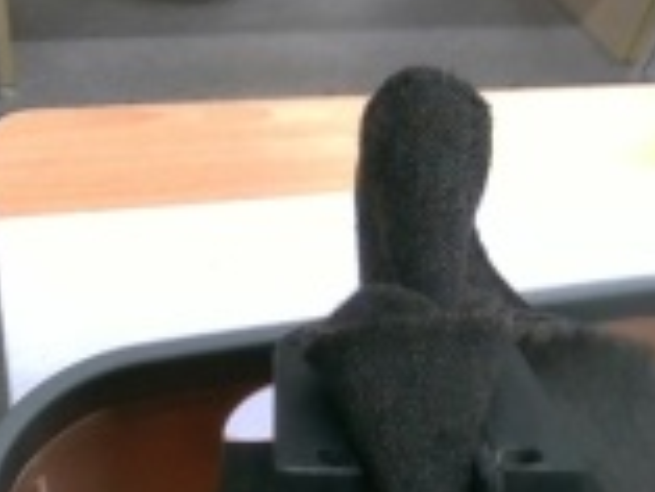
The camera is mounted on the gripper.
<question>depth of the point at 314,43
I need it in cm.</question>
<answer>167.1 centimetres.</answer>
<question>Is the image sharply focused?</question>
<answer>No, the image is blurry and lacks fine detail.</answer>
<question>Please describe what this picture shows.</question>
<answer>A dark, fuzzy-textured, finger-like form stands upright in front of a dark-rimmed, tray-like object and a pale surface with a light orange-brown, wood-like band, with a grey floor beyond.</answer>
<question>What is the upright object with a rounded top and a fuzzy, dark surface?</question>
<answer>It appears to be a gripper finger with a dark, fabric-like covering.</answer>
